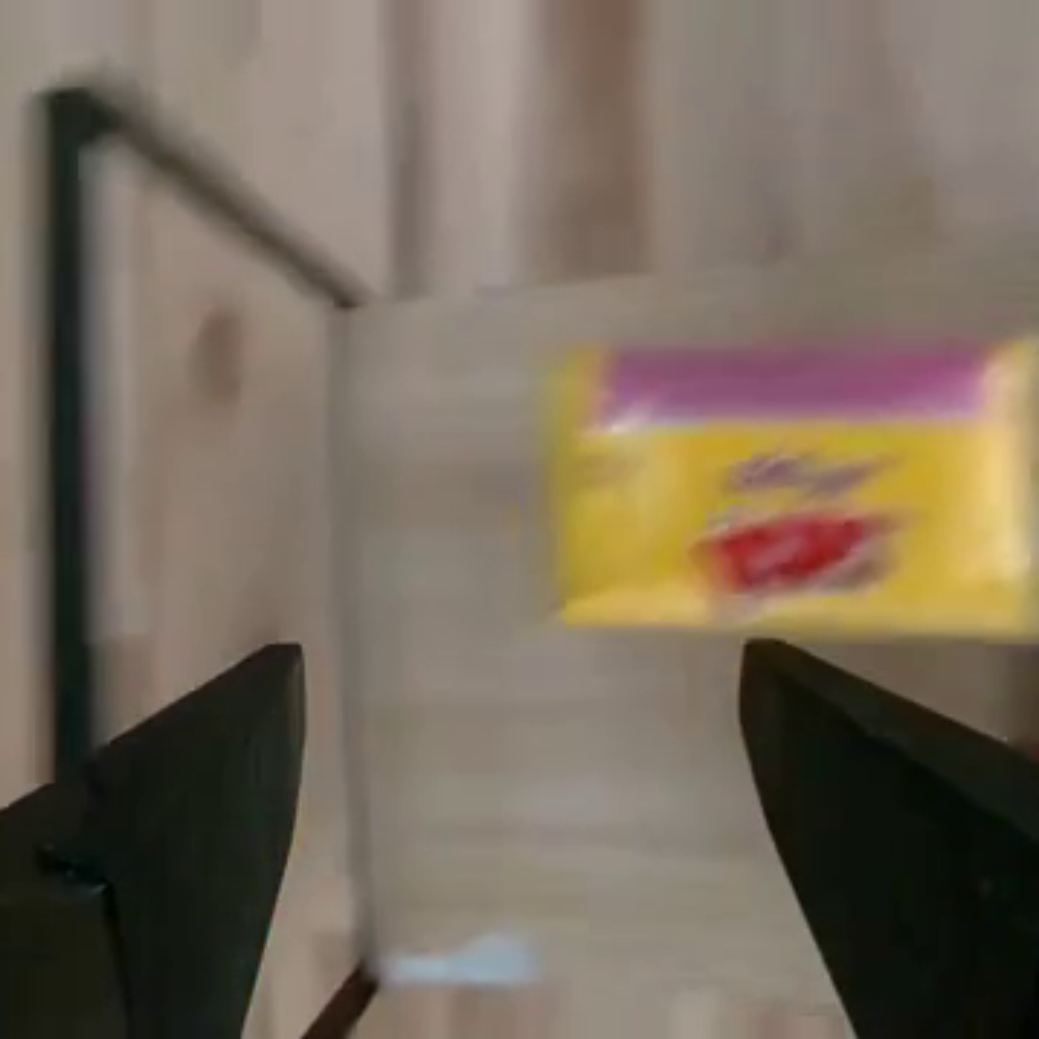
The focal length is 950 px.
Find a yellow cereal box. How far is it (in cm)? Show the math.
Location: (796, 486)
Endpoints: (795, 349), (799, 630)
Apparent span = √((799 − 795)² + (630 − 349)²) = 281 px
True span ≈ 4.0 cm
Distance = focal length × true span / apparent span = 950 × 4.0 / 281 = 13.5 cm
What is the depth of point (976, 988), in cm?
6.6
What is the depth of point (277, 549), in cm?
33.0
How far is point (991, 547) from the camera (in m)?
0.129
